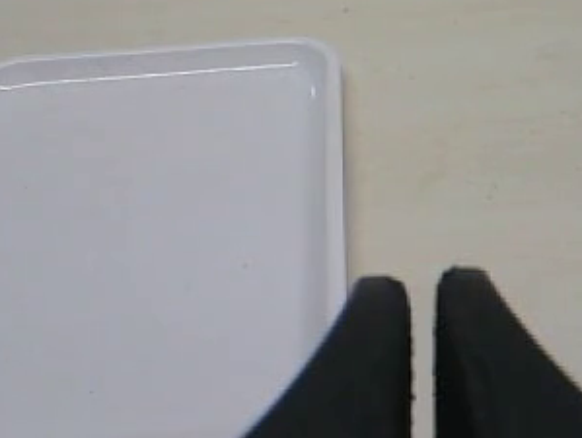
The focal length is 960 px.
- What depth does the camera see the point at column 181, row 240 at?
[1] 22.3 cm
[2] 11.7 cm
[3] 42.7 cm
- 3
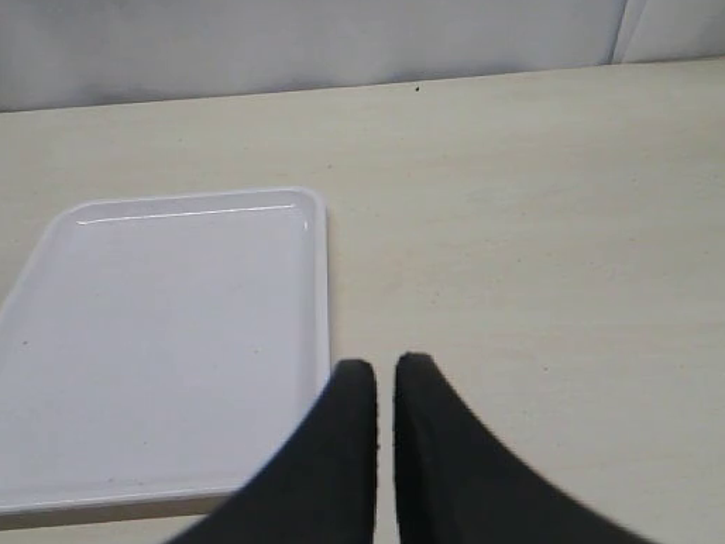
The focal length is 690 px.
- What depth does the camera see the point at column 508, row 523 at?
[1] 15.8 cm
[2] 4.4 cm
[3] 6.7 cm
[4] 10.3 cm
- 3
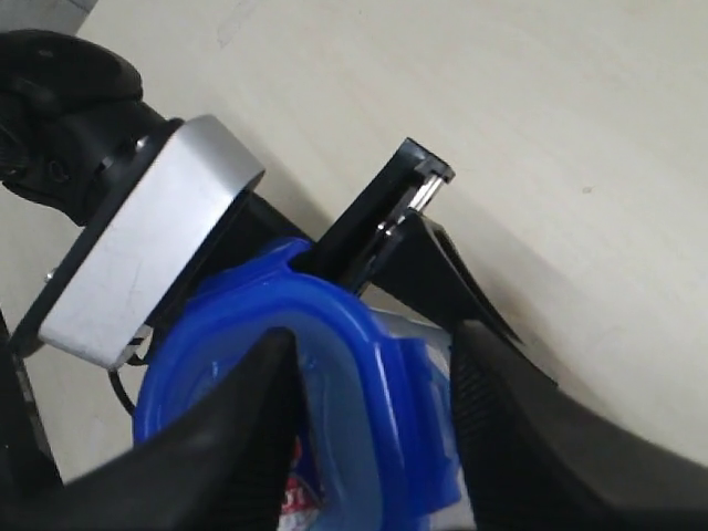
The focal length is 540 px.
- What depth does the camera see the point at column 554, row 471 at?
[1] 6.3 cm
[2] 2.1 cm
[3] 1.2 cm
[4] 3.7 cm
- 1
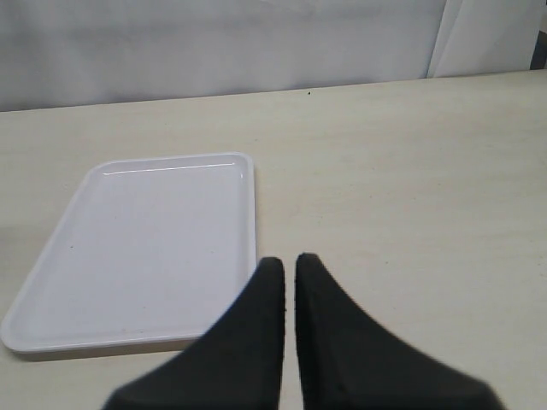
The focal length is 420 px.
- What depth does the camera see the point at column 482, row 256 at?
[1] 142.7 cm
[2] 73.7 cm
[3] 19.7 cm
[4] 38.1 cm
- 4
